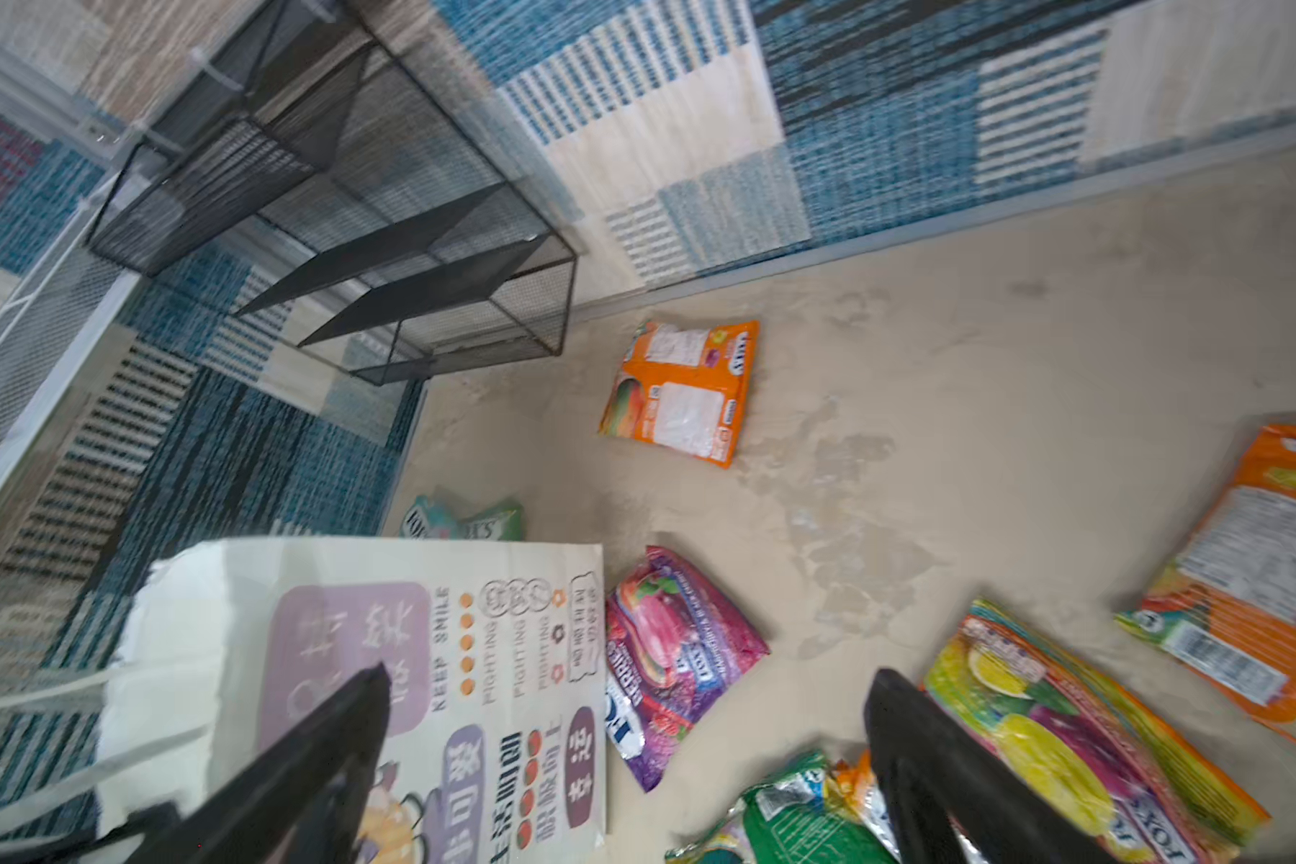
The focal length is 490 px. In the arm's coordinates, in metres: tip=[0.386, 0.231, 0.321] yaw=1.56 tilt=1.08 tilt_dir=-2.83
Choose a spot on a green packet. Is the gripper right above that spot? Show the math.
Green packet: at (786, 823)
Going straight down, the gripper lands at: (859, 719)
Gap right in the picture ≈ -0.051 m
Gap up in the picture ≈ -0.053 m
Picture right, in the arm's axes = (cos(yaw), sin(yaw)) = (cos(1.56), sin(1.56)) = (0.011, 1.000)
Picture up, in the arm's axes = (-sin(yaw), cos(yaw)) = (-1.000, 0.011)
Move = gap right · picture right + gap up · picture up = -0.051 · (0.011, 1.000) + (-0.053) · (-1.000, 0.011) = (0.052, -0.052) m
Target = tip + move = (0.386, 0.231) + (0.052, -0.052) = (0.438, 0.179) m
Length of the move = √(0.052² + (-0.052)²) = 0.074 m
Lined up (within 0.02 m)? 0.074 ≥ 0.02, so no
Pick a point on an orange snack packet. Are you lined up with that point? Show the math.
Orange snack packet: at (675, 403)
Going straight down, the gripper lands at: (859, 719)
Gap right in the picture ≈ -0.103 m
Gap up in the picture ≈ 0.248 m
Picture right, in the arm's axes = (cos(yaw), sin(yaw)) = (cos(1.56), sin(1.56)) = (0.011, 1.000)
Picture up, in the arm's axes = (-sin(yaw), cos(yaw)) = (-1.000, 0.011)
Move = gap right · picture right + gap up · picture up = -0.103 · (0.011, 1.000) + 0.248 · (-1.000, 0.011) = (-0.249, -0.100) m
Target = tip + move = (0.386, 0.231) + (-0.249, -0.100) = (0.137, 0.131) m
Length of the move = √((-0.249)² + (-0.100)²) = 0.268 m
Lined up (within 0.02 m)? 0.268 ≥ 0.02, so no
